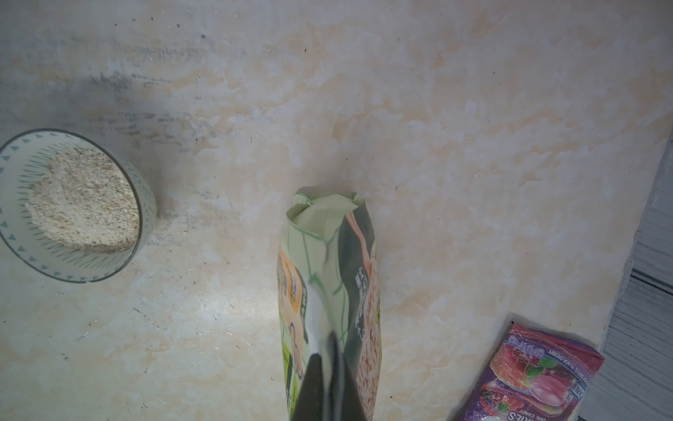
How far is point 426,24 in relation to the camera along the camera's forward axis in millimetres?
219

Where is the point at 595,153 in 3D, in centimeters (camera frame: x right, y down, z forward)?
(27.3, -6.6, 24.5)

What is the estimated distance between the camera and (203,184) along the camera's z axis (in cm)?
24.6

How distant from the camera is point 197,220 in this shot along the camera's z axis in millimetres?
254

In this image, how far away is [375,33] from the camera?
0.220 metres

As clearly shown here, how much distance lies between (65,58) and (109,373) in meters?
0.330

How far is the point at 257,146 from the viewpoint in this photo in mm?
240

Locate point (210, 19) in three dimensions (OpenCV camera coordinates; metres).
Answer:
(-0.112, -0.171, 0.215)

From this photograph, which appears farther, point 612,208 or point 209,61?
point 612,208

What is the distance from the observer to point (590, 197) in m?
0.254

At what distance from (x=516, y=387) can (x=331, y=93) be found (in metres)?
0.376

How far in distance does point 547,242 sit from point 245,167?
34.2cm

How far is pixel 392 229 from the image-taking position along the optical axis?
260 mm

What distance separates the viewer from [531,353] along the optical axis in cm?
27.7

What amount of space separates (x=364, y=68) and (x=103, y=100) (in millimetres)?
253

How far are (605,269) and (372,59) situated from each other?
1.127ft

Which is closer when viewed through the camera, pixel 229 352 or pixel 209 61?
pixel 209 61

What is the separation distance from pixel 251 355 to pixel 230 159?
0.221 metres

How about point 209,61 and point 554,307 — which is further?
point 554,307

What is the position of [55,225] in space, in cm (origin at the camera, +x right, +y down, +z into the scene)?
(-24.6, 0.3, 20.9)

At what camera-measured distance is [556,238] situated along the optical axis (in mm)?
264
